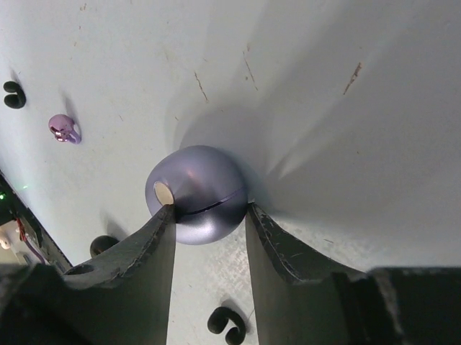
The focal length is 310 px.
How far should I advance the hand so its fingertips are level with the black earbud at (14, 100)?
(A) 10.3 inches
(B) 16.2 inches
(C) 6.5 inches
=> C
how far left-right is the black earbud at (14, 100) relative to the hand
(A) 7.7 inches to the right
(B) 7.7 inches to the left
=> B
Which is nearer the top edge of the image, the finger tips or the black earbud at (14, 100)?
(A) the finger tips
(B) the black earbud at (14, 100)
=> B
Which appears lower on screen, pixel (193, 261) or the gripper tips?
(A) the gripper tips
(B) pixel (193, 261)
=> B
